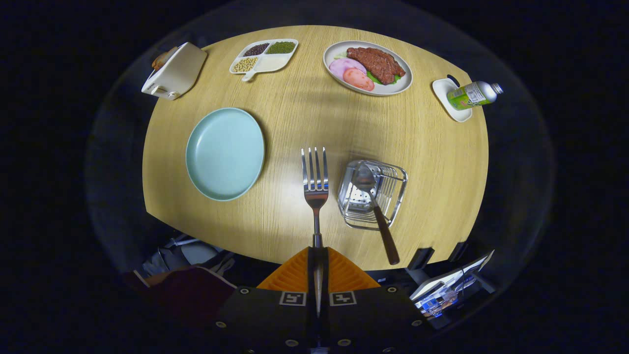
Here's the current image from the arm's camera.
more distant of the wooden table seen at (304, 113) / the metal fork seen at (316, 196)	the wooden table
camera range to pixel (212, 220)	33 centimeters
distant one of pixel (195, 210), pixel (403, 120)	pixel (195, 210)
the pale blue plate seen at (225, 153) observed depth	29 centimeters
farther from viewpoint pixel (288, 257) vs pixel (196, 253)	pixel (196, 253)
